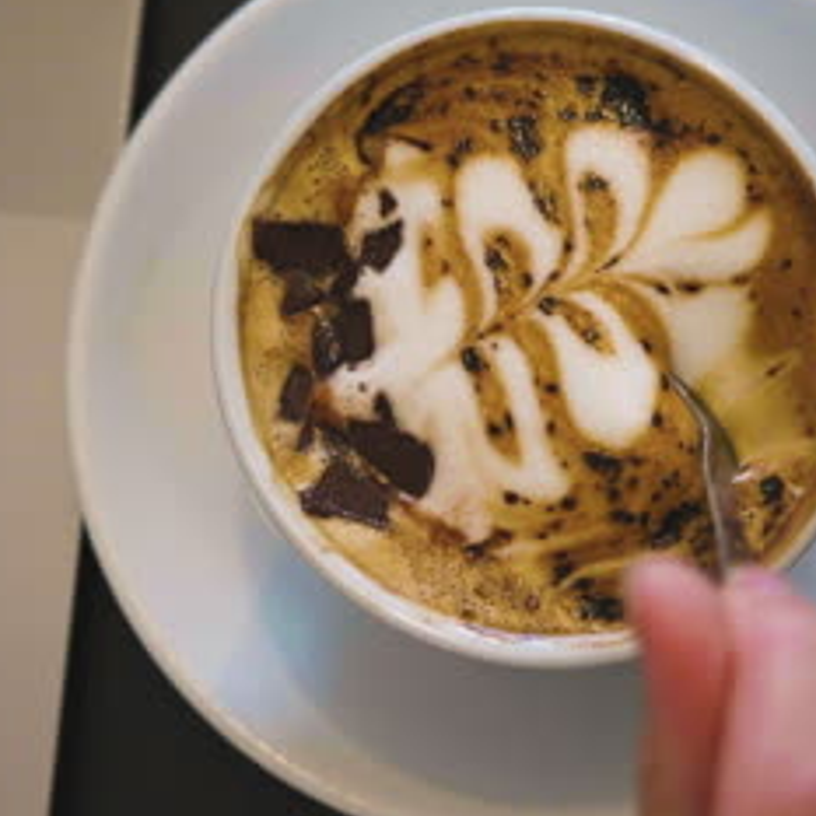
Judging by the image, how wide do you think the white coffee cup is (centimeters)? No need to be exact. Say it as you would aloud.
ten centimetres
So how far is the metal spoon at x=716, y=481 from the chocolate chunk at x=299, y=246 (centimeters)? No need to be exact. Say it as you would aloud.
seven centimetres
